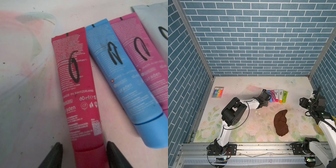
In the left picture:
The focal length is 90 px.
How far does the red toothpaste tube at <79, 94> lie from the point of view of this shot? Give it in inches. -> Approximately 3.5 inches.
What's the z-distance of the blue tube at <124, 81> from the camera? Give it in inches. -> Approximately 3.8 inches.
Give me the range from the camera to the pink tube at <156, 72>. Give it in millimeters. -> Approximately 98 millimeters.
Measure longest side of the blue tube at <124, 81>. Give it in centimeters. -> Approximately 14.8 centimeters.
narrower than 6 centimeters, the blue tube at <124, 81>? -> Yep.
